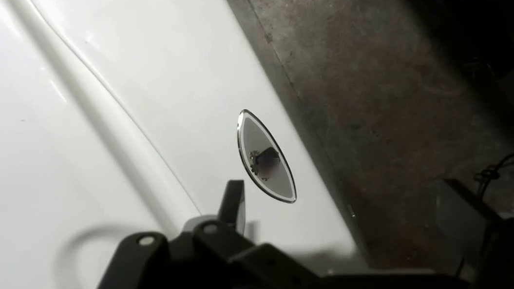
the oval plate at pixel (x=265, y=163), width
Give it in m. approx. 0.037 m
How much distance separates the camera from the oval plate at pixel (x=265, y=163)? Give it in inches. approx. 12.5 in
